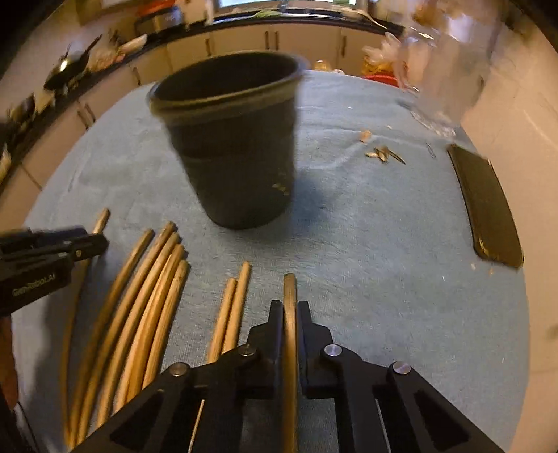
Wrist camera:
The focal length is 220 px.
How far is it from the black perforated utensil holder at 235,145 over to the surface at 417,217?
0.150 m

How distant is the surface at 365,401 from the surface at 402,268?
0.110 m

between the surface at 402,268 and the black perforated utensil holder at 235,145 which is further from camera
the surface at 402,268

closest to cam between the surface at 265,245 and the surface at 269,131?
the surface at 269,131

Range to the surface at 417,217?
0.158 m

